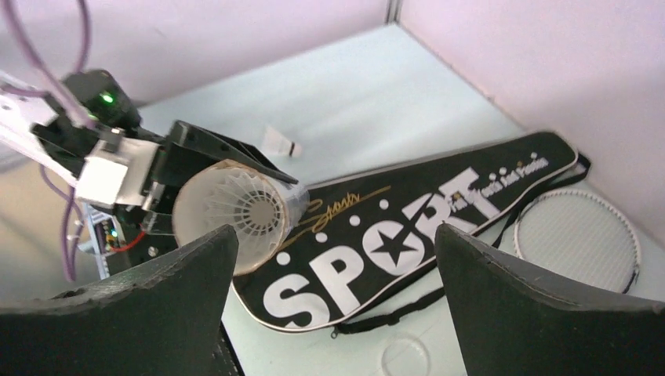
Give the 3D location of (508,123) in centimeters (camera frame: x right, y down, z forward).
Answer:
(38.1, -14.4, 74.0)

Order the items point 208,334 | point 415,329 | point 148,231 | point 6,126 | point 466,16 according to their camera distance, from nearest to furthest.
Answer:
1. point 208,334
2. point 148,231
3. point 6,126
4. point 415,329
5. point 466,16

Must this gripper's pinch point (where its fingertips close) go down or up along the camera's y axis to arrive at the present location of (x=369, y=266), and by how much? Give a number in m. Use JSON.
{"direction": "down", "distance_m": 0.105}

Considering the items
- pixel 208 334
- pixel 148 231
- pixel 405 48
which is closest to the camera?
pixel 208 334

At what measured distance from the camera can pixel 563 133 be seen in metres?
0.684

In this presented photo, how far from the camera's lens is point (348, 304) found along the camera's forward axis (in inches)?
19.29

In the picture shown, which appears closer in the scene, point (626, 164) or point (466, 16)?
point (626, 164)

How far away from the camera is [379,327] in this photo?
498 millimetres

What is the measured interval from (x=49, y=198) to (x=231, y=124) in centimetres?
34.8

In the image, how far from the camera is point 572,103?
0.645 metres

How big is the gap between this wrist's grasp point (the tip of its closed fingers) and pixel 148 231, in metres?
0.219

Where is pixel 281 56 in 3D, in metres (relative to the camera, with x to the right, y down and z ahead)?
(-0.139, -0.341, 0.872)

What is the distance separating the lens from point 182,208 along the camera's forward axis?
0.205m

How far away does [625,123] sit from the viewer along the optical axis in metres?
0.582

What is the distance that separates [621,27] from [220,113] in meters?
0.729

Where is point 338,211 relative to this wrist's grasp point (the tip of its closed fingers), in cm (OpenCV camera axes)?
(0.6, 2.3, 43.8)

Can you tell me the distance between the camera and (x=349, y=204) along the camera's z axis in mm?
598

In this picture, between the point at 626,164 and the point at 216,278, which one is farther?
the point at 626,164

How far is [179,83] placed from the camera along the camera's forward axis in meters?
0.777

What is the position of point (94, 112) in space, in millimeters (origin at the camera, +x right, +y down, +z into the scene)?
(-217, -69, 301)

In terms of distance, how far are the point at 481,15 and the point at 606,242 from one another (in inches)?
20.39

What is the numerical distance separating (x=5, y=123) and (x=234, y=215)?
342mm

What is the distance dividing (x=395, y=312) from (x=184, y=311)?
455mm

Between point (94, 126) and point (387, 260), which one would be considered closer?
point (94, 126)

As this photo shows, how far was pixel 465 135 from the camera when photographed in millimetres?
713

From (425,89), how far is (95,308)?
807mm

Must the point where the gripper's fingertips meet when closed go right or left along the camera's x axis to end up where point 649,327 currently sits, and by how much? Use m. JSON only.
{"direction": "right", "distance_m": 0.044}
